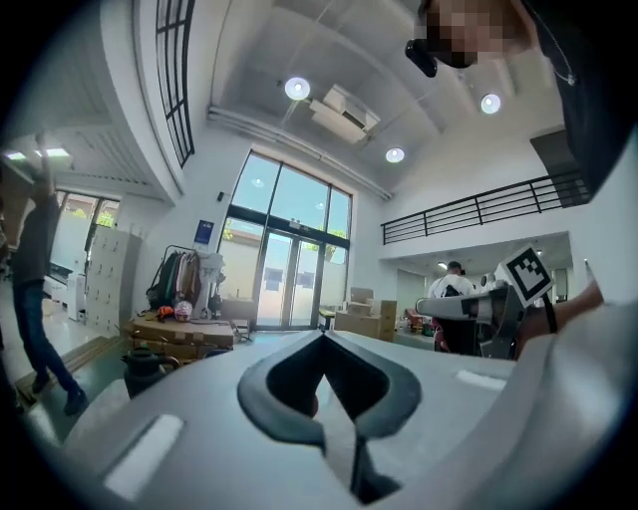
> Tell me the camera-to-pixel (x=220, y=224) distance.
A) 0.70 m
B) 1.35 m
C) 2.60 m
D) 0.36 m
C) 2.60 m
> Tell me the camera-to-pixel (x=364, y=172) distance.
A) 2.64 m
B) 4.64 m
B) 4.64 m
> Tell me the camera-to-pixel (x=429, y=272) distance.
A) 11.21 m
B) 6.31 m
B) 6.31 m
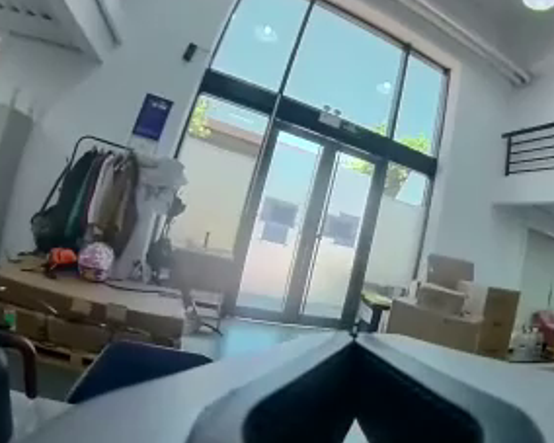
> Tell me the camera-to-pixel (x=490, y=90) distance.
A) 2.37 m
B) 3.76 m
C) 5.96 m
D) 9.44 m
B) 3.76 m
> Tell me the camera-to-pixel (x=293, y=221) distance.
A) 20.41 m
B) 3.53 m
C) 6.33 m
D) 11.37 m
B) 3.53 m
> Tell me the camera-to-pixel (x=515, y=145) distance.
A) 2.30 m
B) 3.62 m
B) 3.62 m
